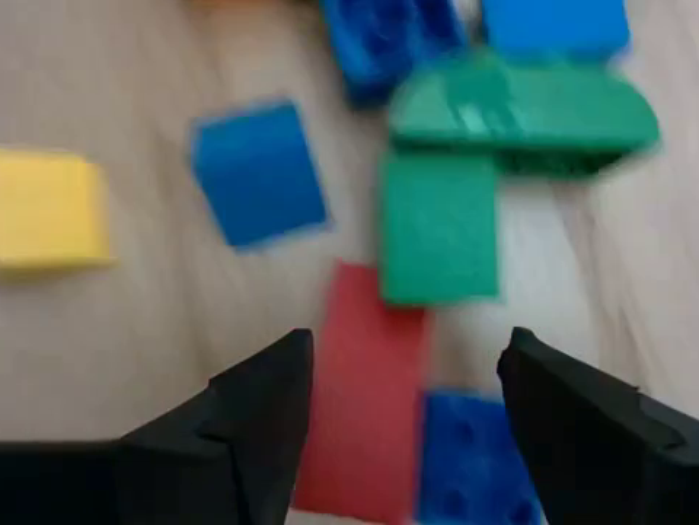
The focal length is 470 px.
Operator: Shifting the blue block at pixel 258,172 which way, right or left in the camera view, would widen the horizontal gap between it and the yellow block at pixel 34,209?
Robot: right
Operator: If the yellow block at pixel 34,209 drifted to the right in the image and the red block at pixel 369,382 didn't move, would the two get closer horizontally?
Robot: yes
